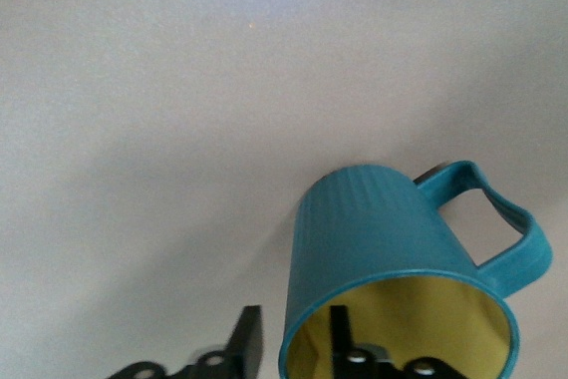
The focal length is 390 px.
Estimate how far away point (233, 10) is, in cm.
17.4
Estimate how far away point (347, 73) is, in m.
0.19
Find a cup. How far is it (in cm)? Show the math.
Pixel: (375, 247)
Edge pixels: (288, 293), (525, 286)
Size in pixels = sqrt((525 - 288)^2 + (293 - 286)^2) = 237 px
Actual size: about 9.1 cm
Depth = focal length * actual size / size in pixels = 390 * 9.1 / 237 = 15.0 cm
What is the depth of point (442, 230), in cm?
16.1
